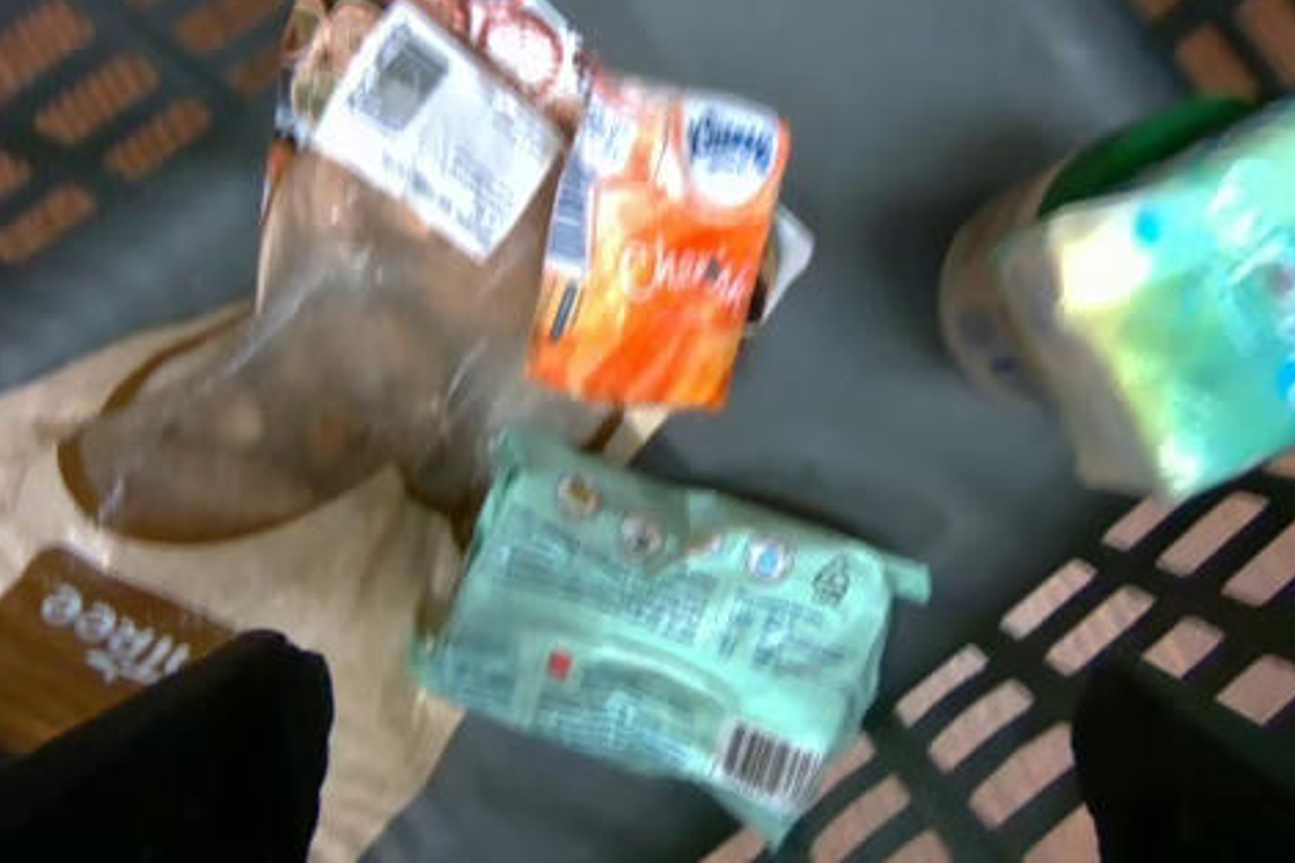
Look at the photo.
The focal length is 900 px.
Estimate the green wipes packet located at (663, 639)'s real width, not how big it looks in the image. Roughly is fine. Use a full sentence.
The estimated width of the green wipes packet located at (663, 639) is 3 inches.
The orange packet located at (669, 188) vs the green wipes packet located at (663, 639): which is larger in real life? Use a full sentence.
Between the green wipes packet located at (663, 639) and the orange packet located at (669, 188), the one that would be longer end to end is the green wipes packet.
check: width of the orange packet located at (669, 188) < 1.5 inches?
no
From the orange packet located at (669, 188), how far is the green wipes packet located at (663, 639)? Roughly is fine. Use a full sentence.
The orange packet located at (669, 188) and the green wipes packet located at (663, 639) are 4 inches apart.
